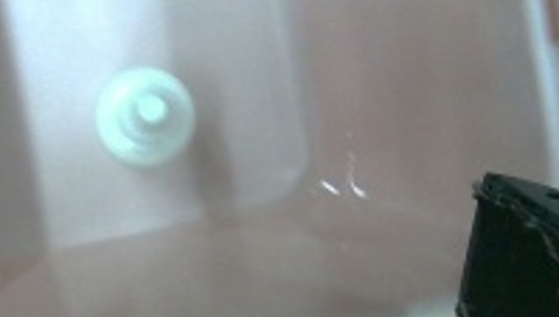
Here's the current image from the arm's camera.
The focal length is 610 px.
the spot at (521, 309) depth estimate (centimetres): 9.3
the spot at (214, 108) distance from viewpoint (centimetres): 23.5
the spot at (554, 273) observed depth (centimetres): 8.7
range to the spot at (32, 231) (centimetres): 21.8
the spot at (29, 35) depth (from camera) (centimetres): 21.5
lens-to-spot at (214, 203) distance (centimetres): 23.7
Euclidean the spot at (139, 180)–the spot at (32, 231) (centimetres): 4.5
